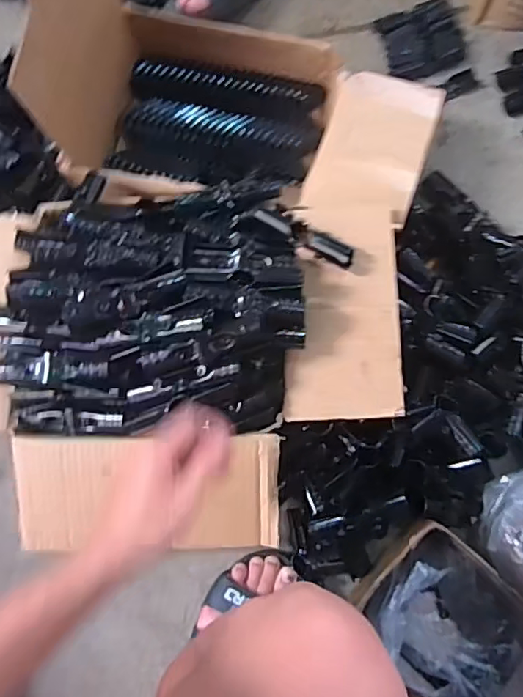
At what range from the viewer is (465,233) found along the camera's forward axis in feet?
2.486

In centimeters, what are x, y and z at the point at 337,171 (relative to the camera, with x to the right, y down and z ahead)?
(10.2, -23.6, 71.5)

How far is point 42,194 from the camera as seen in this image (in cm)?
81.4

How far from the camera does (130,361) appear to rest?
0.617 m

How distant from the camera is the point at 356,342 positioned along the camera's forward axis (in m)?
0.641

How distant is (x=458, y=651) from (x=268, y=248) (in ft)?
1.762

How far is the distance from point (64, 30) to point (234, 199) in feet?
0.863

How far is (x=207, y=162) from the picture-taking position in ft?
2.716

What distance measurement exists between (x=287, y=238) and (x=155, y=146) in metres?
0.321

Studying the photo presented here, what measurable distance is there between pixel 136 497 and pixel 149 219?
34.9cm

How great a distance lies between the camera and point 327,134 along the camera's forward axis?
737 mm

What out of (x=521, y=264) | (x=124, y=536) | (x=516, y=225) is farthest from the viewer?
(x=516, y=225)

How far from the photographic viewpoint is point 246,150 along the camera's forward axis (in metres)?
0.837

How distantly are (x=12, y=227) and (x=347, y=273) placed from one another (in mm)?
408

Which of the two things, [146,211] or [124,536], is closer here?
[124,536]

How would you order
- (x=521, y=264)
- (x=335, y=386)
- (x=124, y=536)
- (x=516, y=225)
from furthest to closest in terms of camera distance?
(x=516, y=225) → (x=521, y=264) → (x=335, y=386) → (x=124, y=536)

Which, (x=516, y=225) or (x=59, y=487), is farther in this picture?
(x=516, y=225)

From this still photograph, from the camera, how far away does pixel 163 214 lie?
0.690 meters

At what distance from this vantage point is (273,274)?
2.036 ft

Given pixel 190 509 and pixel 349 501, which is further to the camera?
pixel 349 501

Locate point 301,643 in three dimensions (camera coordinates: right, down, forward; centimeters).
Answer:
(2.7, 17.9, 36.4)

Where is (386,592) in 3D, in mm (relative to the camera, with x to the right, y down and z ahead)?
(144, 269, 649)

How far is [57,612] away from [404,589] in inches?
14.71
